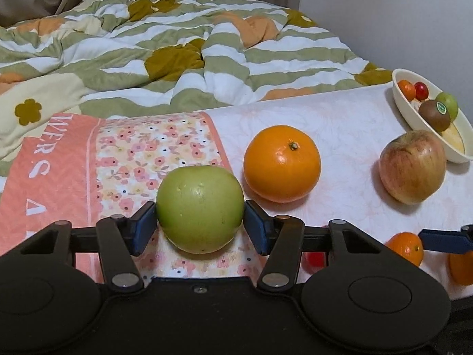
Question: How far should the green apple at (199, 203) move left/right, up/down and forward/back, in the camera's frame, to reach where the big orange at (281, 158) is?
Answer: Right 5.4 centimeters / up 2.1 centimeters / forward 3.6 centimeters.

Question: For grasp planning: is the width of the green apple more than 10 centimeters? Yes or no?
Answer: No.

